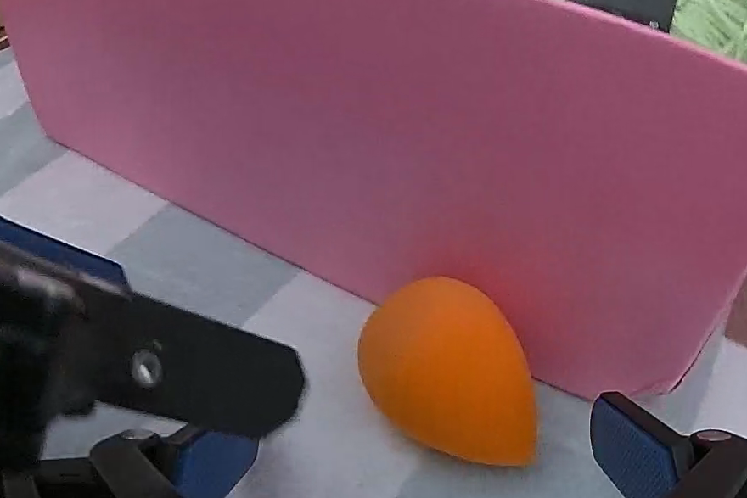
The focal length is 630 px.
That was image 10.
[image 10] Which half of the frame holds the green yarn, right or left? Right
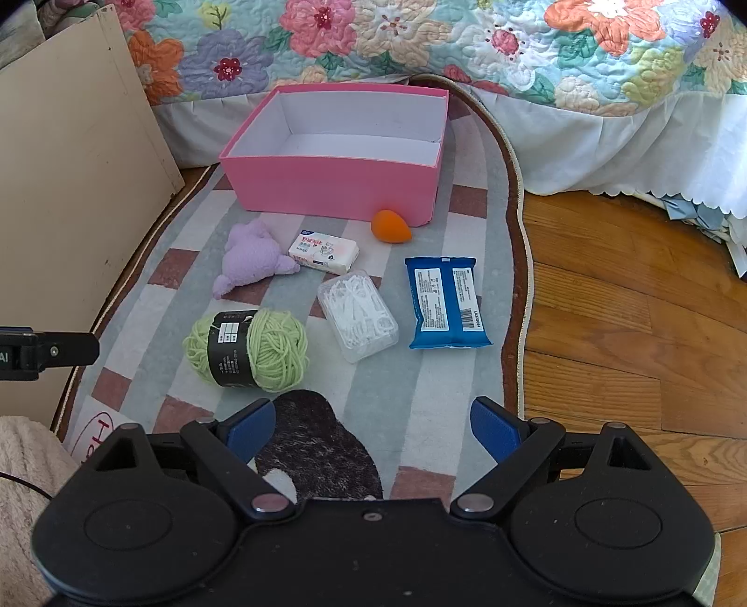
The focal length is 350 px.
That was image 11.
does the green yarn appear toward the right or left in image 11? Left
